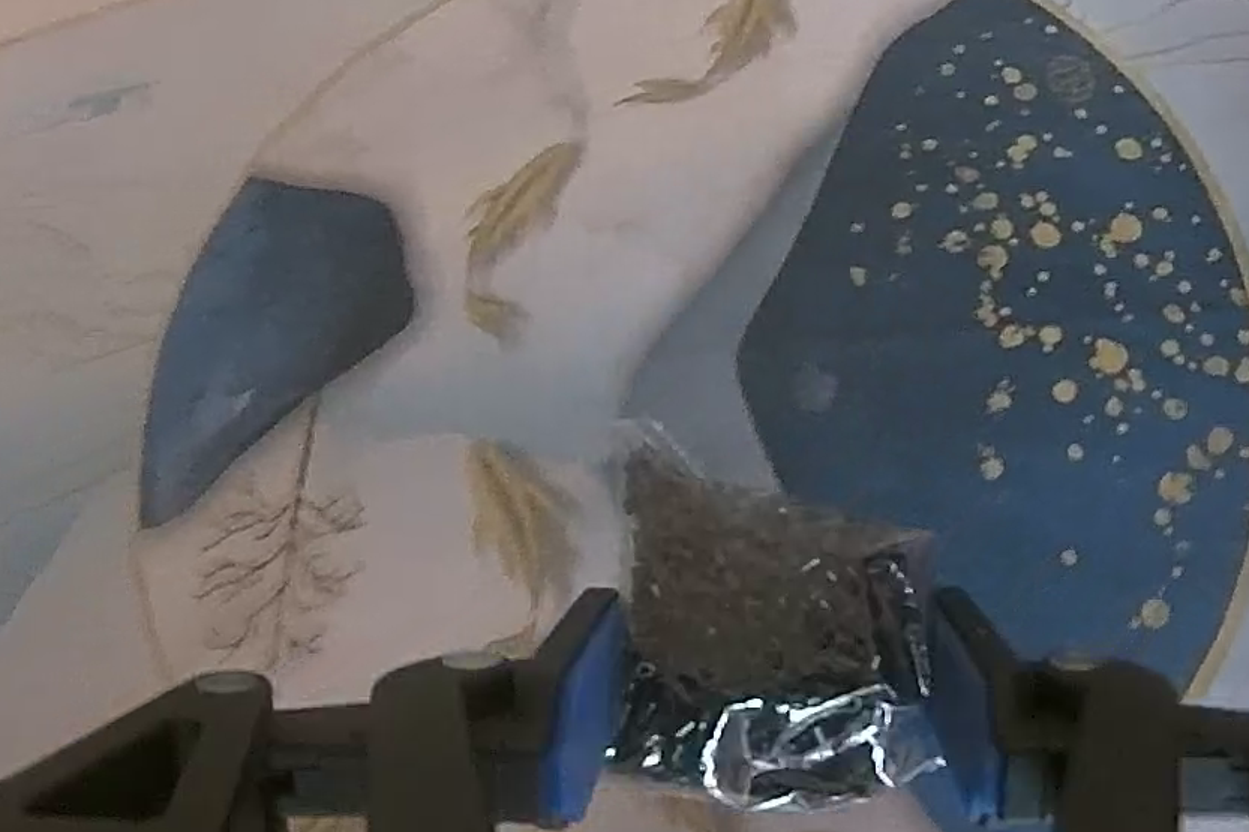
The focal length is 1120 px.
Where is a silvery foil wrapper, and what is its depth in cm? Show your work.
Pixel: (772, 616)
Edges: (774, 812), (786, 500)
Apparent span = √((786 - 774)² + (812 - 500)²) = 312 px
Physical span ≈ 4.0 cm
Depth = focal length × physical span / apparent span = 1120 × 4.0 / 312 = 14.4 cm
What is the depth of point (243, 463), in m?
0.223
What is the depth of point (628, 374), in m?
0.218
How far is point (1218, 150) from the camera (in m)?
0.221
